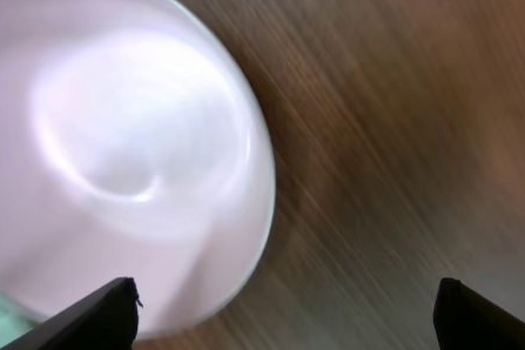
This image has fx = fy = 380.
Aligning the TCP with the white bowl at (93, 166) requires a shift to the left.
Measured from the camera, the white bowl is 6.8 inches away.
